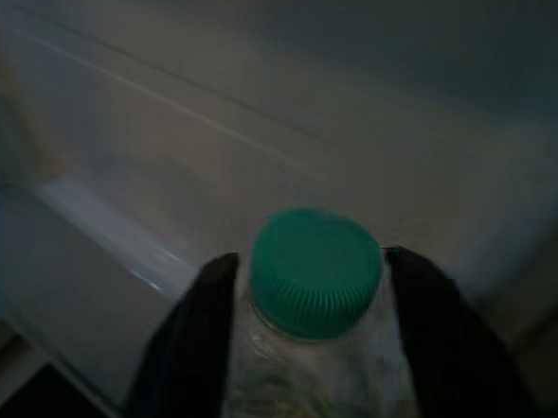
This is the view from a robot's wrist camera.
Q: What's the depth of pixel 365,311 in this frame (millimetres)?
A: Its depth is about 91 millimetres.
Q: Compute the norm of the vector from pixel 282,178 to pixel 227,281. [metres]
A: Straight line: 0.116 metres.
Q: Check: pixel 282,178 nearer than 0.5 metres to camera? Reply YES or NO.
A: YES.
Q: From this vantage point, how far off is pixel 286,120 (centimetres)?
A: Estimated at 17.4 centimetres.
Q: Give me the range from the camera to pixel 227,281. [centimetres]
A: Roughly 9.0 centimetres from the viewpoint.
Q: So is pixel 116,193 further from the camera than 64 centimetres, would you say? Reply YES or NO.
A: NO.
